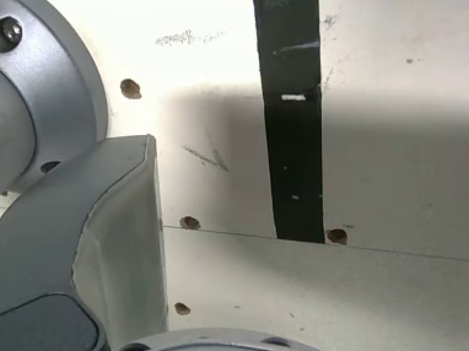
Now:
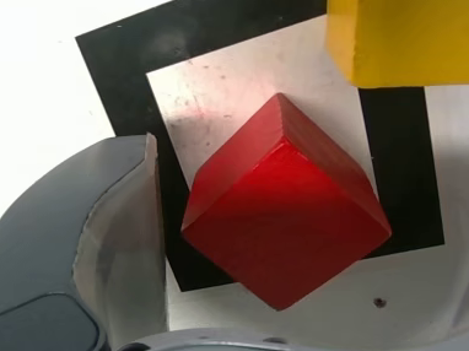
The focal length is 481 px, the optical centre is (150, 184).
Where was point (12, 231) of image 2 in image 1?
on the gripper
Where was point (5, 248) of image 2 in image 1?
on the gripper
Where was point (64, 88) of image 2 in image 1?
out of view
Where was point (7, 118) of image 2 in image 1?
out of view
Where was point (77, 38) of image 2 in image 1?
out of view
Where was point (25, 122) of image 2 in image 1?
out of view
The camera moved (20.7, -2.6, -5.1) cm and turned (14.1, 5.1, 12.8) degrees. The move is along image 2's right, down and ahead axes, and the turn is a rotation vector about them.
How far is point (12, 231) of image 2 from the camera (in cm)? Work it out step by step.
In image 1: it moves with the camera, so can't triangulate
Depth by eye ≈ 8.9 cm
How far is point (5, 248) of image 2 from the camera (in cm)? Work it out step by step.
In image 1: it moves with the camera, so can't triangulate
Depth by eye ≈ 8.5 cm
